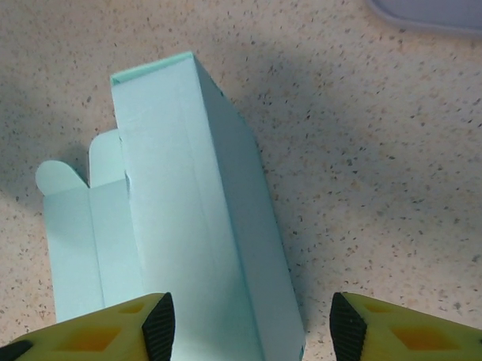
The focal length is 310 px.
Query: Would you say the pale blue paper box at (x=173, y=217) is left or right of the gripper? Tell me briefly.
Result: The answer is left.
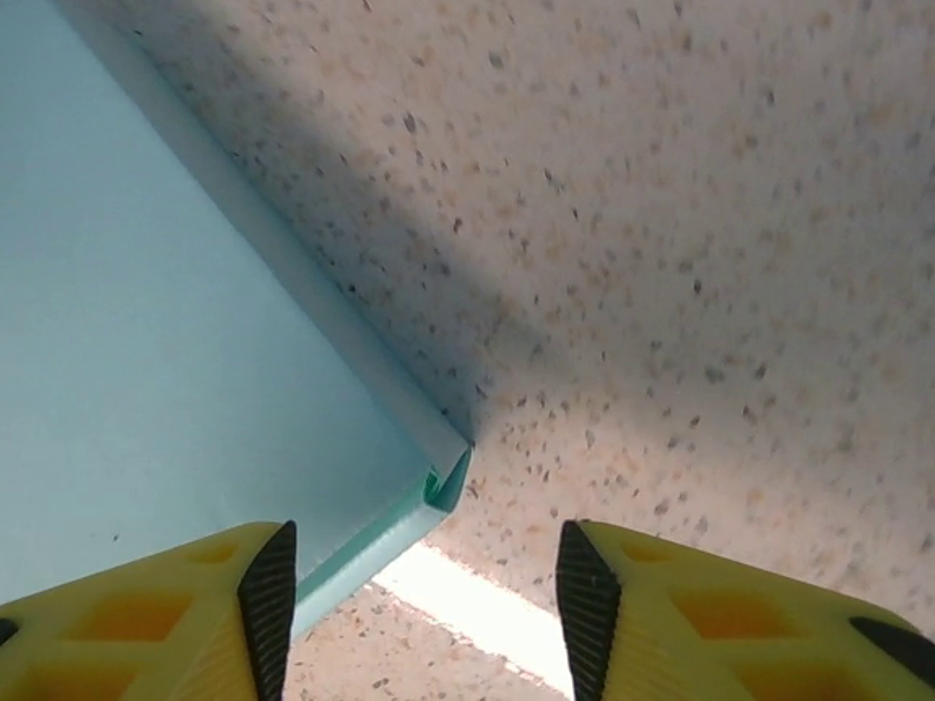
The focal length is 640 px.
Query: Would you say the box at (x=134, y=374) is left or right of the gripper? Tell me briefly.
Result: The answer is left.
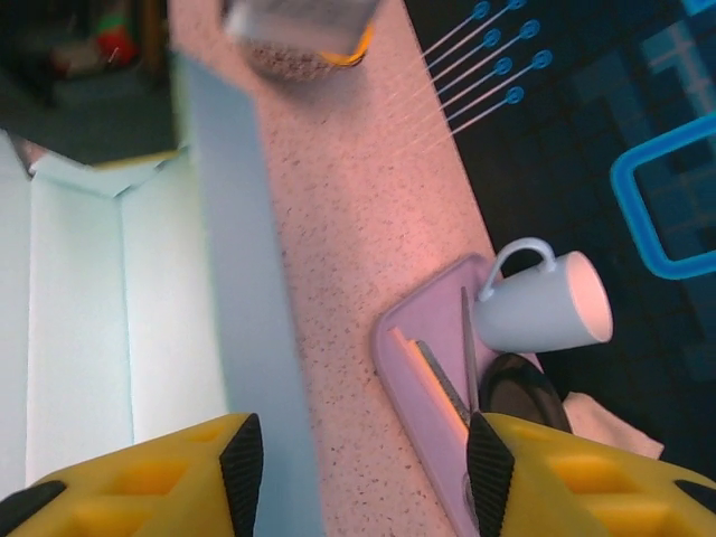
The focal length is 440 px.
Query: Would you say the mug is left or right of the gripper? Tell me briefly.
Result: The answer is right.
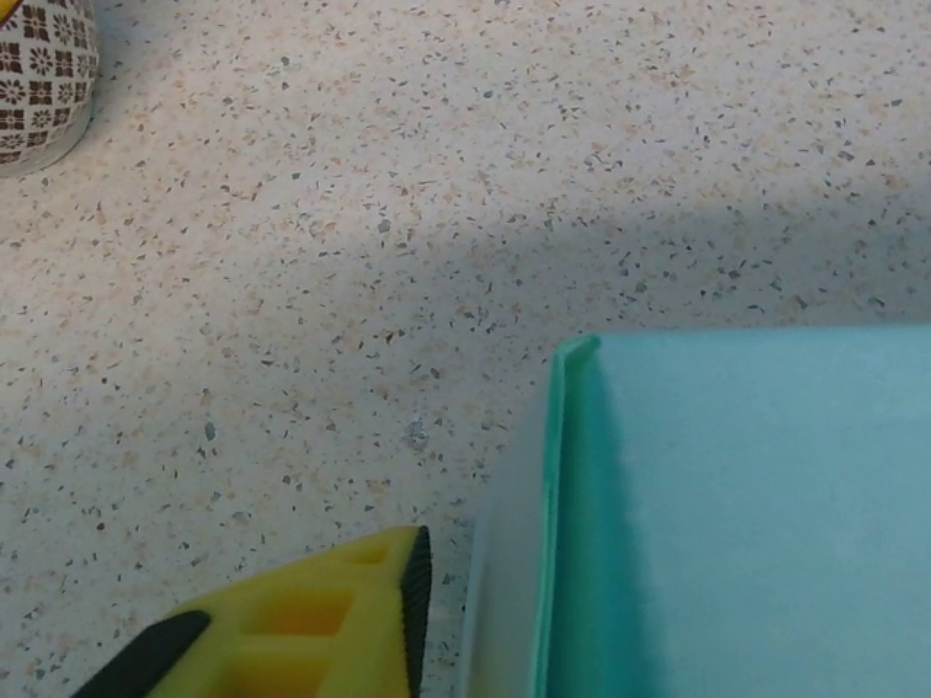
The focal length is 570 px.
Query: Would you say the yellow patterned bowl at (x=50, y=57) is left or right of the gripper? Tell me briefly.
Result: The answer is left.
